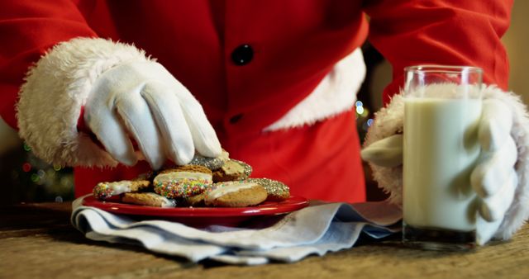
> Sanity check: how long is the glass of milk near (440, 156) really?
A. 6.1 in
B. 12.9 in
A
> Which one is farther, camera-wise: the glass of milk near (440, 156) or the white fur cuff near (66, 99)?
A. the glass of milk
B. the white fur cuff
B
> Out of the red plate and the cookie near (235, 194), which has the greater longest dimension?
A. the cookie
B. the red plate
B
